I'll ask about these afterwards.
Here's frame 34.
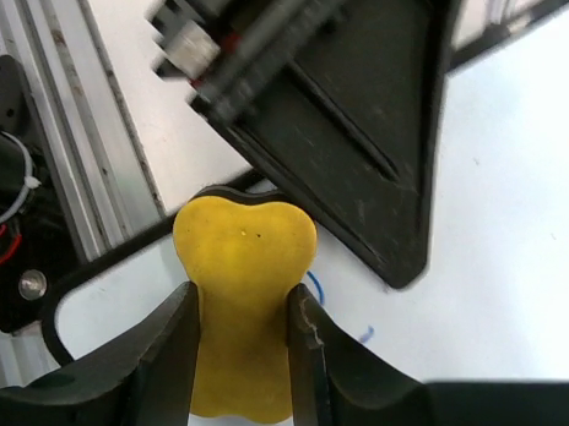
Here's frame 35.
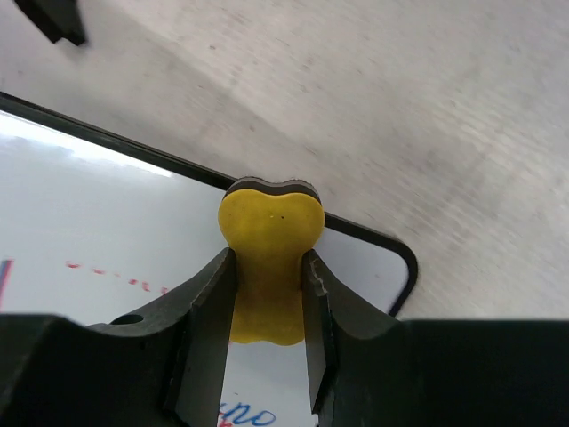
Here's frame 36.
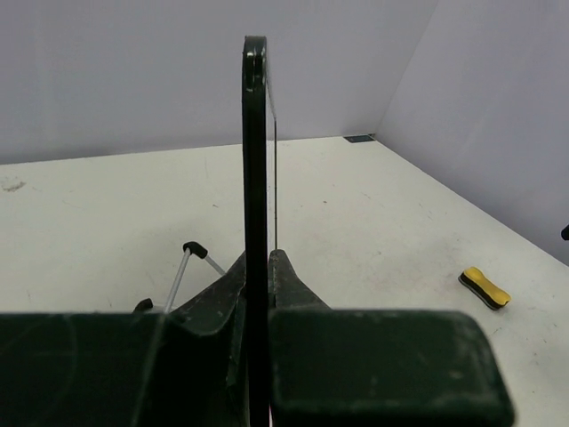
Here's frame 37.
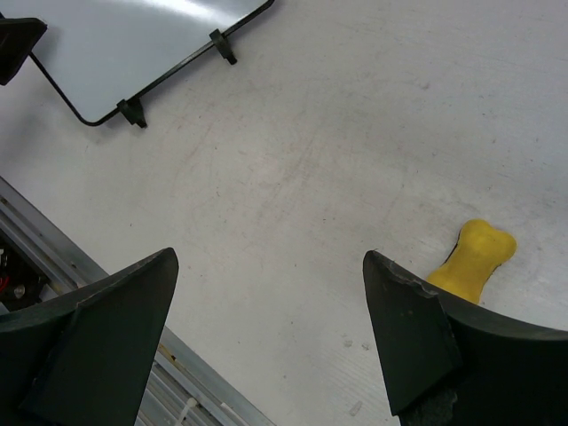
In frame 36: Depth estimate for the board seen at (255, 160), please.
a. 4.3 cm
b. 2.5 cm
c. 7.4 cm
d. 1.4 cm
c
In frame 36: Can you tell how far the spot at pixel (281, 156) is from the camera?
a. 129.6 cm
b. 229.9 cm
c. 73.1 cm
c
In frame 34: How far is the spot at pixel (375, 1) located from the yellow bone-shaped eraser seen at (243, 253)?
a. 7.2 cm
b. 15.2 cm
a
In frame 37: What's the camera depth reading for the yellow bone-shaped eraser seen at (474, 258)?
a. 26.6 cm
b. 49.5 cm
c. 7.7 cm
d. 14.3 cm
a
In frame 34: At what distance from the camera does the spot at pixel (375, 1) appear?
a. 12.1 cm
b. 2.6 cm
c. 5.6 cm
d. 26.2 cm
a
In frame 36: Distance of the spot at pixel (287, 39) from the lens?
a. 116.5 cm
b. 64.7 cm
b
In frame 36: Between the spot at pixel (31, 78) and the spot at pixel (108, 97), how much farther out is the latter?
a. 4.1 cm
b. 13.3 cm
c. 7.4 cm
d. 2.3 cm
c
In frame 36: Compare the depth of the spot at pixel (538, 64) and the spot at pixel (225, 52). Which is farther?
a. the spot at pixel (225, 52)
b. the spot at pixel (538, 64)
b
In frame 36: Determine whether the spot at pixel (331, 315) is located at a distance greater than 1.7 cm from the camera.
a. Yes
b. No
a
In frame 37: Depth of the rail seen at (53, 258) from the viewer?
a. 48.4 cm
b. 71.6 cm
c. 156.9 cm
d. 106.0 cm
a
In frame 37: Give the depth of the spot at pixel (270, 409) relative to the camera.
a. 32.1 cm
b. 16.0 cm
a
